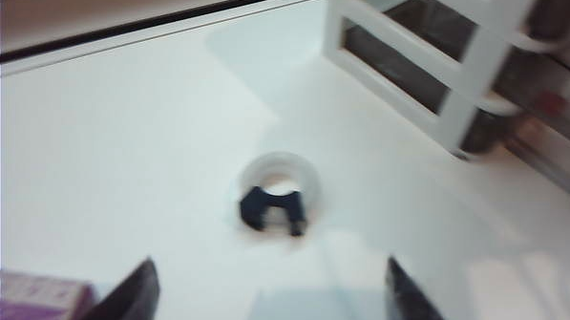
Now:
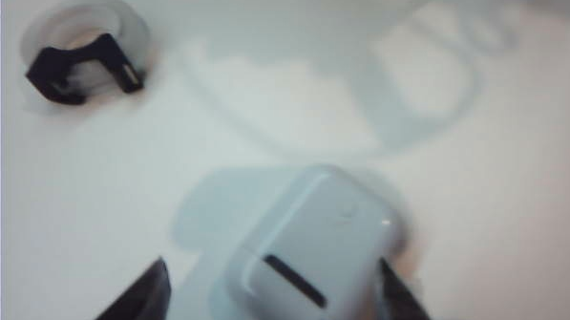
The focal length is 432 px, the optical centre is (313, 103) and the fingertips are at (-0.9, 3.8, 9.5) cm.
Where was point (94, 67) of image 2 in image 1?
[280, 211]
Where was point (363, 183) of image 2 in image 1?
out of view
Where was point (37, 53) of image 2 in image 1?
[249, 188]
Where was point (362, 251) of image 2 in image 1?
out of view
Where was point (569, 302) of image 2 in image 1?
out of view
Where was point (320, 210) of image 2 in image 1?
out of view
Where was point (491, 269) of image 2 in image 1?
out of view
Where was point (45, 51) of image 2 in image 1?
[254, 189]
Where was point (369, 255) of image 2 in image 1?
out of view
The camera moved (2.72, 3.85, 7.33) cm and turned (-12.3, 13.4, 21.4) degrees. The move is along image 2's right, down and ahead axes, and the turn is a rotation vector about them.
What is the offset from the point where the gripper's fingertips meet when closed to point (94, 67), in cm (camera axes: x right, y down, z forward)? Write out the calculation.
Same point in image 1: (280, 211)
Lens distortion: small
With the camera's turn undone = (280, 211) rotated by (12.3, -13.4, -21.4) degrees = (205, 143)
Shift in x = 205 - 94 = 111 px
Pixels from centre = 205 - 313 = -108 px
Depth = (focal length · move right - pixels from centre · move ahead) / shift = (432 · 2.72 - (-108) · 7.33) / 111 = (1175.04 - (-791.64)) / 111 = 1966.68 / 111 = 17.7 cm
Right of the camera = (x - centre x) · depth / focal length = (94 - 313) · 17.7 / 432 = -9.0 cm
Down from the camera = (y - centre y) · depth / focal length = (67 - 103) · 17.7 / 432 = -1.5 cm
Offset = (right, down, depth) - fingertips = (-9.0, -1.5, 17.7) - (-0.9, 3.8, 9.5) = (-8.1, -5.3, 8.2) cm
Between the fingers? no
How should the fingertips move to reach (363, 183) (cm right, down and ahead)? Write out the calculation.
Same point in image 1: out of view, so can't triangulate
Depth by eye ≈ 16.7 cm
Right of the camera = (x - centre x) · depth / focal length = (363 - 313) · 16.7 / 432 = 1.9 cm
Down from the camera = (y - centre y) · depth / focal length = (183 - 103) · 16.7 / 432 = 3.1 cm
Offset = (right, down, depth) - fingertips = (1.9, 3.1, 16.7) - (-0.9, 3.8, 9.5) = (2.8, -0.7, 7.2) cm
Between the fingers? no
